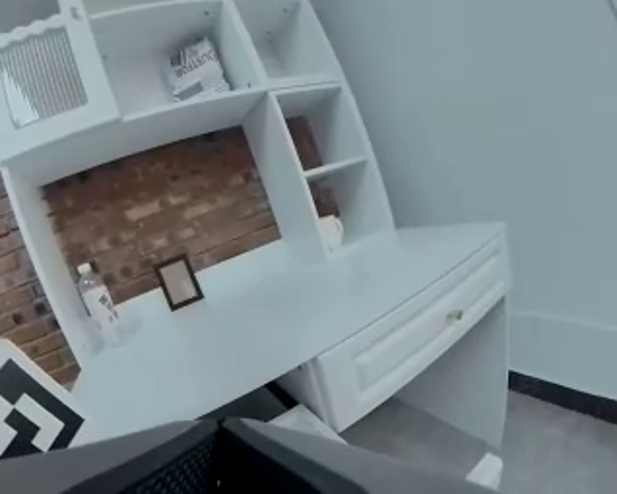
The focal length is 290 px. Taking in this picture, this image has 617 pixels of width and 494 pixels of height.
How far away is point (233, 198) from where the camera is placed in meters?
1.008

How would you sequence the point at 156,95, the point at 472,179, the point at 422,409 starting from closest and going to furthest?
1. the point at 156,95
2. the point at 472,179
3. the point at 422,409

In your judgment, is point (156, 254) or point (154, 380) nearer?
point (154, 380)

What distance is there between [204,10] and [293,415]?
40.98 inches

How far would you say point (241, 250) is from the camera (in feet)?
3.348

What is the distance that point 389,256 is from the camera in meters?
0.727

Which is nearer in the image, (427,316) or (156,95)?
(427,316)

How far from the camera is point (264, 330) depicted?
489mm

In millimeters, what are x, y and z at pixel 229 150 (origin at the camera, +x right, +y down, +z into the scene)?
(-268, -354, 1005)

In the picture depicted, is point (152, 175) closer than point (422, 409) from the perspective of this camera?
Yes

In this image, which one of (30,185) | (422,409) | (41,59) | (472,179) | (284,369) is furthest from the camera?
(422,409)

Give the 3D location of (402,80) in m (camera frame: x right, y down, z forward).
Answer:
(0.356, -0.585, 1.008)

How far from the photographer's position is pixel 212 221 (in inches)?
37.93

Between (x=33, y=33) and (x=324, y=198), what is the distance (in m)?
1.085

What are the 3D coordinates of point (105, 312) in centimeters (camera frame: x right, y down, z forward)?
(-47.6, 15.6, 56.9)

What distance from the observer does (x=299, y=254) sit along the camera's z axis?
942 mm

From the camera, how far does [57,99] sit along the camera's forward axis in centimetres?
46.1

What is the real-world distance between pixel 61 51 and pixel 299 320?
0.814 m

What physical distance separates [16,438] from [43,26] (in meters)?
0.873

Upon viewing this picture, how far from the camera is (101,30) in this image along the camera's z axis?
1.816 ft

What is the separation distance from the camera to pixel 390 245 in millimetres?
820

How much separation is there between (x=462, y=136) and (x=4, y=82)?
129.1cm

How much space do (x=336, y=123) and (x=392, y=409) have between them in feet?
3.671
